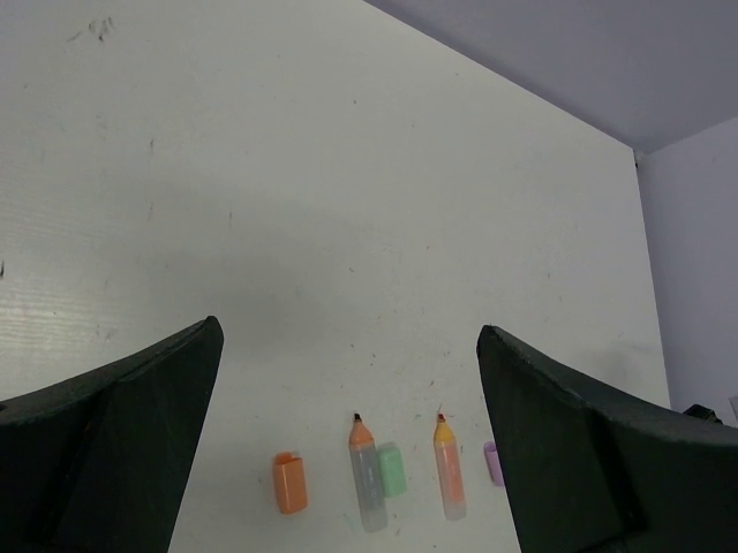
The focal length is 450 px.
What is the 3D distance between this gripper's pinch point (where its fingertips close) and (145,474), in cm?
7.1

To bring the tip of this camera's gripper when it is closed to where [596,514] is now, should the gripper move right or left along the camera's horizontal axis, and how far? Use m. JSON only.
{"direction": "right", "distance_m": 0.043}

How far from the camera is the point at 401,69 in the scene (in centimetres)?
54.9

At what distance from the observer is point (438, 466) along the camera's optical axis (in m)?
0.460

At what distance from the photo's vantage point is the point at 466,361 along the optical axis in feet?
1.679

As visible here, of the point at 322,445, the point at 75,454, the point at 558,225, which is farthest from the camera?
the point at 558,225

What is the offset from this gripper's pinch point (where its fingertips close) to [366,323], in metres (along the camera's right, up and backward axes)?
(0.005, -0.026, -0.302)

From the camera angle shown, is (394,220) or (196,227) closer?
(196,227)

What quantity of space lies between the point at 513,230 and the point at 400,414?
0.981ft

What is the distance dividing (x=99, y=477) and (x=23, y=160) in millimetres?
334

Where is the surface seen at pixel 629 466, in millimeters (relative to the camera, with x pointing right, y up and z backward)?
(38, -27, -64)

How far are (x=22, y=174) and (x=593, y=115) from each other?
2.596ft

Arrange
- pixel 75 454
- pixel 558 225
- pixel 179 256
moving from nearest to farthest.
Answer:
pixel 75 454, pixel 179 256, pixel 558 225

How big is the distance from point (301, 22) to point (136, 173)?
0.253 m

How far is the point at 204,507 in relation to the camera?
34.1cm

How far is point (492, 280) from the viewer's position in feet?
1.842

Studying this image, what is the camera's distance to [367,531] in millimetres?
406

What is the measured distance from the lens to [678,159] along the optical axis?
2.738 ft

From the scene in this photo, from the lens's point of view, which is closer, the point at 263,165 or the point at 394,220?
the point at 263,165

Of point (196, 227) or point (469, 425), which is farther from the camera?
point (469, 425)

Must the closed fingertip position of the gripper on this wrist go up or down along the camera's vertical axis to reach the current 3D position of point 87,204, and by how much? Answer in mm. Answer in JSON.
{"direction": "up", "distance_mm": 75}

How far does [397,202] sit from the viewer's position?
50.4 cm

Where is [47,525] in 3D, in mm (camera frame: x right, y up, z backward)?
(-52, -40, -73)

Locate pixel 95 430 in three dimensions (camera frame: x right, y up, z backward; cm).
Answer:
(-5.0, -2.8, -8.2)

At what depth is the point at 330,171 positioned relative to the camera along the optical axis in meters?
0.464

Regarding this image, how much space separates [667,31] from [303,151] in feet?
1.686

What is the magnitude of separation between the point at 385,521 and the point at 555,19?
0.615 m
